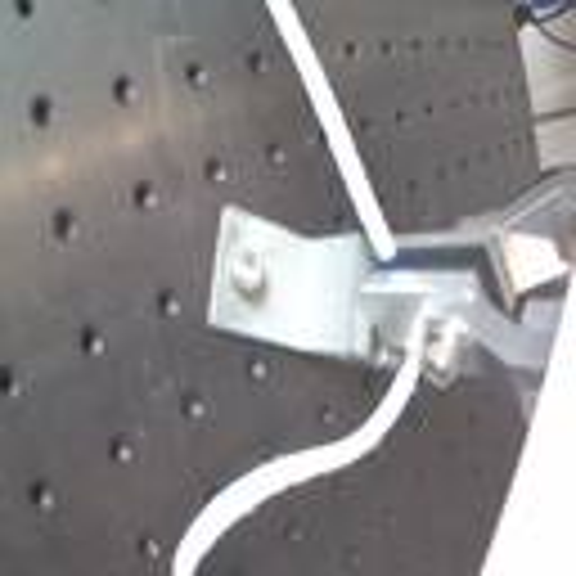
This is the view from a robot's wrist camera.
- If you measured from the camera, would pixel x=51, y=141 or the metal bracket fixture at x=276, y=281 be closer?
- The closer one is pixel x=51, y=141.
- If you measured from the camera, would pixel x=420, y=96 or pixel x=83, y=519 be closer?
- The closer one is pixel x=83, y=519.
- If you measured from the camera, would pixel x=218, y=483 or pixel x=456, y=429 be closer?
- The closer one is pixel x=218, y=483.
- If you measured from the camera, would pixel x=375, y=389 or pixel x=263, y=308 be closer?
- The closer one is pixel x=263, y=308.
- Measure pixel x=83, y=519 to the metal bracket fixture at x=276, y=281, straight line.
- Around 0.081 metres, point to point.
